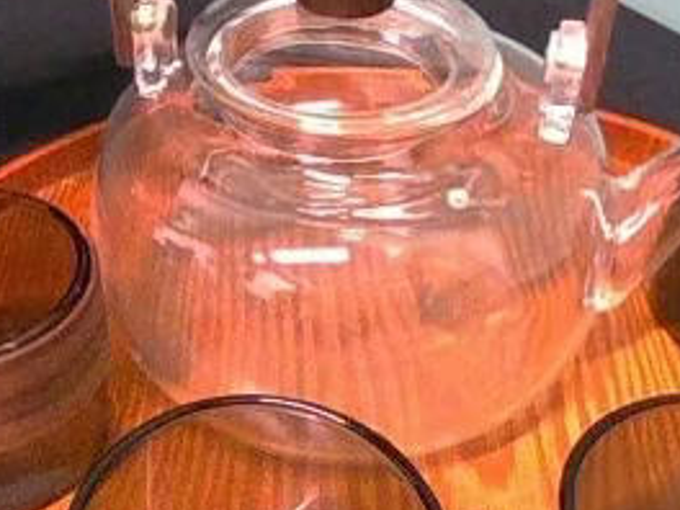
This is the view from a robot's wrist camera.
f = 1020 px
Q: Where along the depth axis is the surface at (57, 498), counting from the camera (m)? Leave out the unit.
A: 0.258
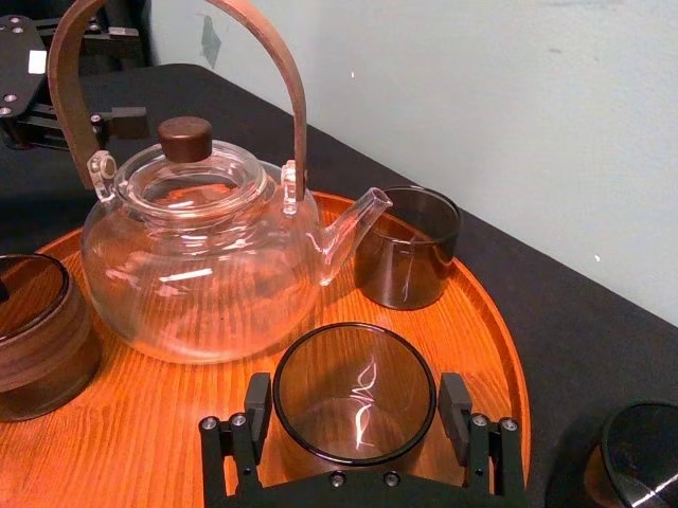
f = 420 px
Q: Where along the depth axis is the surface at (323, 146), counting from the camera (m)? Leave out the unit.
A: 0.502
